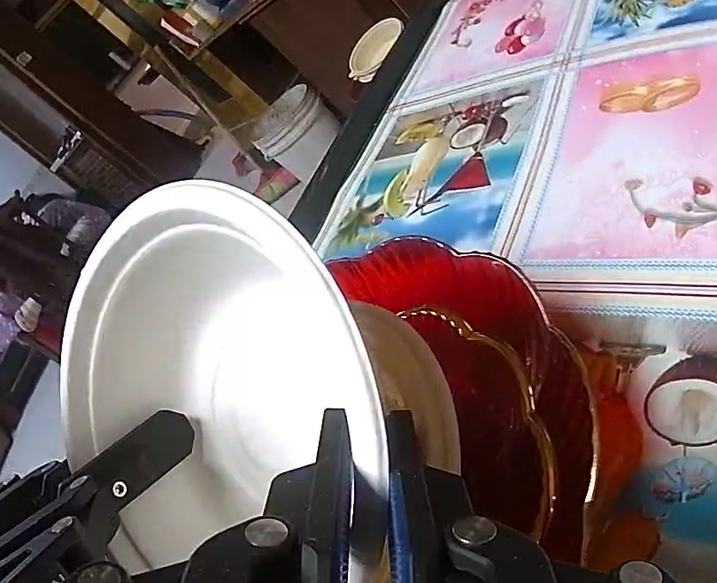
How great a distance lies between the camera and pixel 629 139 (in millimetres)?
216

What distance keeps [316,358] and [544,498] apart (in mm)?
74

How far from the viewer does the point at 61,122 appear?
13.374 feet

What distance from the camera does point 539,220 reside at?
9.06 inches

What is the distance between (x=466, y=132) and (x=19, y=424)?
14.238 feet

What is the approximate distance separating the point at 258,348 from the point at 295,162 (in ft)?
6.165

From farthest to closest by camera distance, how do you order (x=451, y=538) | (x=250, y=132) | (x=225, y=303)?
(x=250, y=132) → (x=225, y=303) → (x=451, y=538)

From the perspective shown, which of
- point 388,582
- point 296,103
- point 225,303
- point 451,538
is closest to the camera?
point 451,538

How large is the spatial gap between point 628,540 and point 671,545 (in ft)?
0.045

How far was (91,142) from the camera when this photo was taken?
11.535ft

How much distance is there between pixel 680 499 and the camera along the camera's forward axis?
0.129 meters

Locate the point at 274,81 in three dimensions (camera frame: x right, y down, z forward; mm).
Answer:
(-342, -856, 2092)

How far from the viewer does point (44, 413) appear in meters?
3.244

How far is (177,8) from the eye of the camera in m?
1.723

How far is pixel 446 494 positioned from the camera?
9.1 cm

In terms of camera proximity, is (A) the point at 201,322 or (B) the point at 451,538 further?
(A) the point at 201,322

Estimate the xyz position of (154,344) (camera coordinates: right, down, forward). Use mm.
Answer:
(-71, 18, 181)

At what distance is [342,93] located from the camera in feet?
5.686

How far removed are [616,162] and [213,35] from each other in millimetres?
1829

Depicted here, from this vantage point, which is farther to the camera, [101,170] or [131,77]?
[131,77]

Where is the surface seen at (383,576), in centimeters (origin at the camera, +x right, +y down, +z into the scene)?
(0.5, 5.8, 10.1)

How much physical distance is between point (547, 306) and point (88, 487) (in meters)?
0.175

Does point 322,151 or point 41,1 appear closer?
point 322,151
